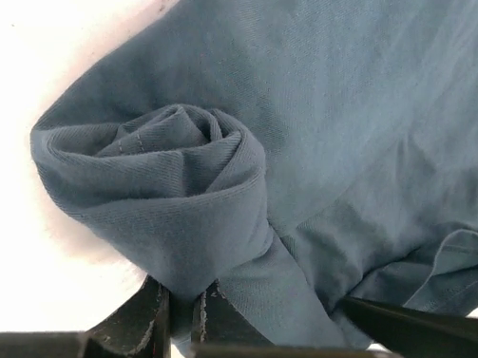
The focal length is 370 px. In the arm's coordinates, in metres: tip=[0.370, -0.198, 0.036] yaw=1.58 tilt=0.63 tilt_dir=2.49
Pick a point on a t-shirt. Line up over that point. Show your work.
T-shirt: pixel (188, 186)
Going straight down, the gripper lands at: (174, 250)
Gap right in the image ≈ -0.008 m (measured in the arm's xy plane; from this camera angle, the point appears right of the landing spot)
Gap up in the image ≈ 0.040 m
Image right, in the arm's axes = (cos(yaw), sin(yaw)) = (cos(1.58), sin(1.58)) = (-0.009, 1.000)
Image up, in the arm's axes = (-sin(yaw), cos(yaw)) = (-1.000, -0.009)
Move = gap right × image right + gap up × image up = -0.008 × (-0.009, 1.000) + 0.040 × (-1.000, -0.009) = (-0.040, -0.008) m
Target = tip + move = (0.370, -0.198) + (-0.040, -0.008) = (0.330, -0.206) m
Length of the move = √((-0.040)² + (-0.008)²) = 0.041 m
Lined up before the move (within 0.02 m)? 0.041 ≥ 0.02, so no
